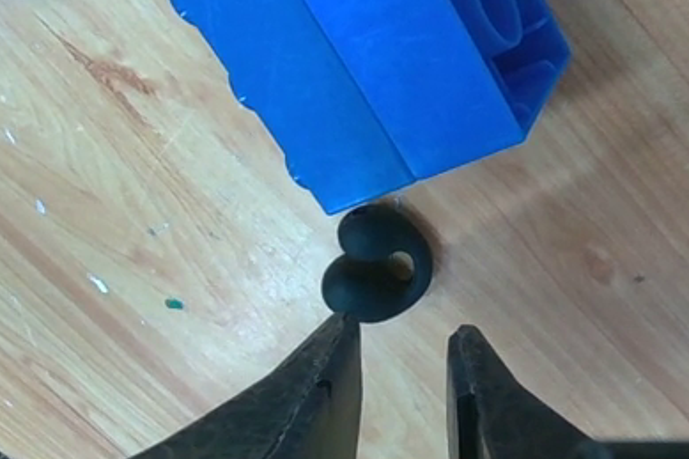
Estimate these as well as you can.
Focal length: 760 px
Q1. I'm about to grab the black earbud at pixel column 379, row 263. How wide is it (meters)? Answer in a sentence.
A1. The span of the black earbud at pixel column 379, row 263 from edge to edge is 0.019m.

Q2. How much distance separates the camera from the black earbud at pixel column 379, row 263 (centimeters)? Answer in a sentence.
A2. Seen from the camera, the black earbud at pixel column 379, row 263 lies at a depth of 16.2cm.

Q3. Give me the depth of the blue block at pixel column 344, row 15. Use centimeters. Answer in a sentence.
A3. The camera is separated from the blue block at pixel column 344, row 15 by 10.4cm.

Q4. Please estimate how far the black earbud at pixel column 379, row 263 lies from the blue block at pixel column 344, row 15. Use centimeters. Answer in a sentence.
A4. Measured in 3D, the distance from the black earbud at pixel column 379, row 263 to the blue block at pixel column 344, row 15 is 6.8cm.

